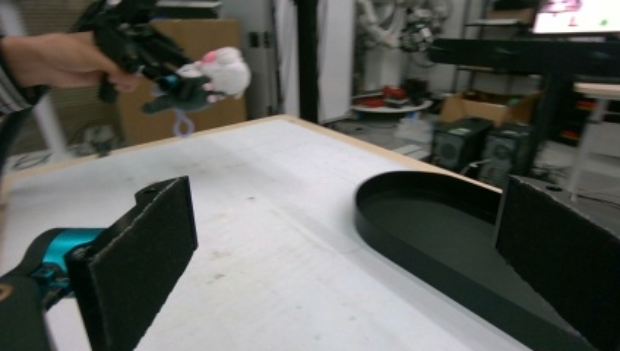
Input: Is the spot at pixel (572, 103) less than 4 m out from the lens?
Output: yes
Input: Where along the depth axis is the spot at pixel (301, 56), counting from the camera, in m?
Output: about 1.470 m
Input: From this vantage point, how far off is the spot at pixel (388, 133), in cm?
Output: about 266.1 cm
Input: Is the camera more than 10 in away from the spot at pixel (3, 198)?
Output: yes
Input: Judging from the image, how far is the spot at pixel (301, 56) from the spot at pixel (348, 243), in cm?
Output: about 129.5 cm
